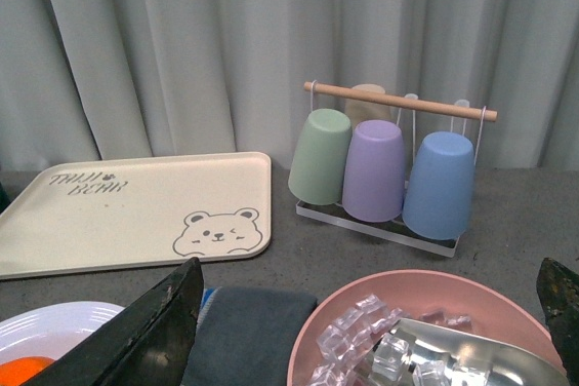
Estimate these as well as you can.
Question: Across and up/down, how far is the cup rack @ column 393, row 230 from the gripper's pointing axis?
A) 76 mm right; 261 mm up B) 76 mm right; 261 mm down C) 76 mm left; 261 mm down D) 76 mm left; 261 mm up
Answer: B) 76 mm right; 261 mm down

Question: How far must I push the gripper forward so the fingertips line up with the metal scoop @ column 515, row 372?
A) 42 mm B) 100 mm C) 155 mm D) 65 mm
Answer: B) 100 mm

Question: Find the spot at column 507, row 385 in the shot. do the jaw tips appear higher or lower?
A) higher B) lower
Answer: A) higher

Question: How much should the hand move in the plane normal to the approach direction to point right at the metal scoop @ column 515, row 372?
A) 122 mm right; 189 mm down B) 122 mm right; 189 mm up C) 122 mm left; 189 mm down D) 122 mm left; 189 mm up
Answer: A) 122 mm right; 189 mm down

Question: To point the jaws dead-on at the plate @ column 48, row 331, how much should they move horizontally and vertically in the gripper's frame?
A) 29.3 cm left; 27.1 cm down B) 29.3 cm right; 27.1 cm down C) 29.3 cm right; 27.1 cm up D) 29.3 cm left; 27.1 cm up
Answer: A) 29.3 cm left; 27.1 cm down

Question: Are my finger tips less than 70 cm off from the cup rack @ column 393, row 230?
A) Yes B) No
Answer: A) Yes

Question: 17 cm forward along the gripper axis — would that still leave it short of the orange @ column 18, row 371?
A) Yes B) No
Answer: B) No

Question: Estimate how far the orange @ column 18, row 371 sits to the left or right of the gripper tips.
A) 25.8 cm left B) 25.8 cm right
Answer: A) 25.8 cm left

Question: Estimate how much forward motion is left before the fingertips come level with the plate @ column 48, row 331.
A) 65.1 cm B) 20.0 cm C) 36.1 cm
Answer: B) 20.0 cm

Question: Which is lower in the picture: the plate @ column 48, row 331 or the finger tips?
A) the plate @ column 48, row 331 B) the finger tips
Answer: A) the plate @ column 48, row 331

